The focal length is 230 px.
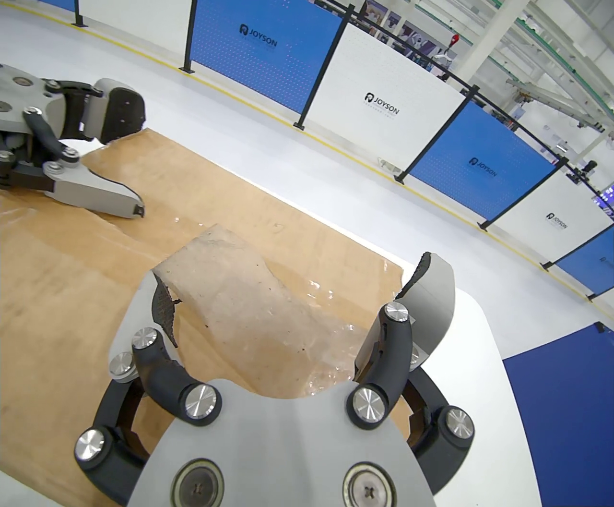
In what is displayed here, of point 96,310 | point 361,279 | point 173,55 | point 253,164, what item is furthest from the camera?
point 173,55

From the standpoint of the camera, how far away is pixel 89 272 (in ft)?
0.418

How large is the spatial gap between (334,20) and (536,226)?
3819 millimetres

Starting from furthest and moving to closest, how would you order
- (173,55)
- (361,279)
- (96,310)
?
1. (173,55)
2. (361,279)
3. (96,310)

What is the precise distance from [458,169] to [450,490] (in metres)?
3.342

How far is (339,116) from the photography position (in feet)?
8.519

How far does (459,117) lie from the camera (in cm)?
237.2

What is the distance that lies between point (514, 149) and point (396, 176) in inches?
53.44

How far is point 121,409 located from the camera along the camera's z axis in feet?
0.236

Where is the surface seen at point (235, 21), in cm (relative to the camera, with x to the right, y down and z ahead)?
(-61.3, -229.6, 216.2)

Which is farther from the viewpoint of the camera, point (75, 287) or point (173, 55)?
point (173, 55)

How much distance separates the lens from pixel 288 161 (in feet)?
6.657

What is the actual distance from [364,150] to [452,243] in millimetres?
1495

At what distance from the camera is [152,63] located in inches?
87.01

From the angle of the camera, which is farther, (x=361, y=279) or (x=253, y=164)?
(x=253, y=164)

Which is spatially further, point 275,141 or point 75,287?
point 275,141

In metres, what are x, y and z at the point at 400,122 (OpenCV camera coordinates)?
(1.171, -1.436, 2.519)

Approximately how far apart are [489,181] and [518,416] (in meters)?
3.343

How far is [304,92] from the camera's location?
2503 millimetres

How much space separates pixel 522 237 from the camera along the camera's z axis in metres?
3.292

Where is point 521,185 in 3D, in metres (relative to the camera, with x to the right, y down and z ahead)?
(2.894, -0.830, 2.744)

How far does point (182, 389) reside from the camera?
0.223ft
